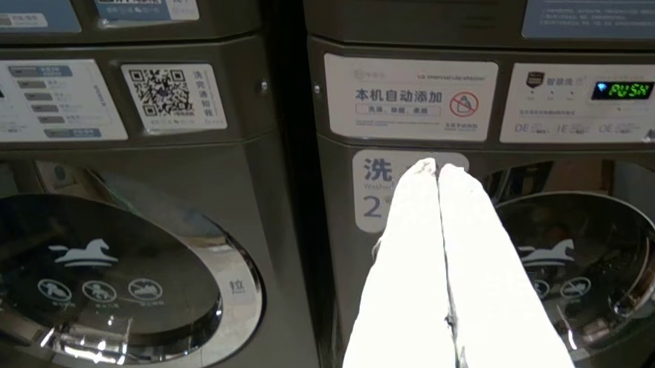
Do you know how wide the QR label @ (175,92) is, in cm? No need to be exact.
10

Between the washer @ (109,259) and the QR label @ (175,92), which is at greater depth?
washer

how long the instruction sticker @ (403,99) in real life
I need it in cm. No need to be exact.
19

How much distance lies between the washer @ (109,259) and the instruction sticker @ (403,99), point to point, in cm? No need to be exact.
55

